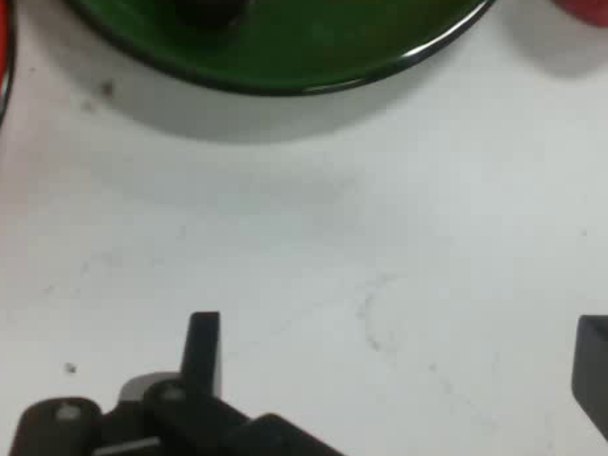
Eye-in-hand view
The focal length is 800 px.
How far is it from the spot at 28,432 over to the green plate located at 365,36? ~258 mm
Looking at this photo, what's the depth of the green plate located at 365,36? ~338 mm
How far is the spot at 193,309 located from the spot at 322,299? ~52 mm
